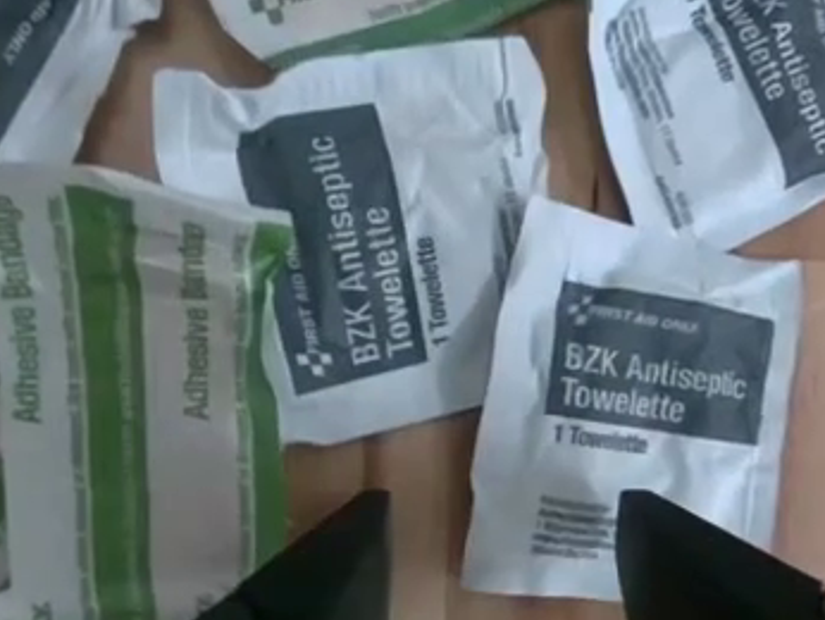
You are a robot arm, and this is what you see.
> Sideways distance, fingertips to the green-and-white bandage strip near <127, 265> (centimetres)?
4.8 centimetres left.
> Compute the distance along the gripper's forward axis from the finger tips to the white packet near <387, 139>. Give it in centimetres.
Roughly 1.7 centimetres ahead of the tips.
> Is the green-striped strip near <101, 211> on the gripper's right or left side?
Left.
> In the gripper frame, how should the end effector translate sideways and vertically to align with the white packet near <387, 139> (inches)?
You'd move 0.7 inches left and 2.0 inches up.
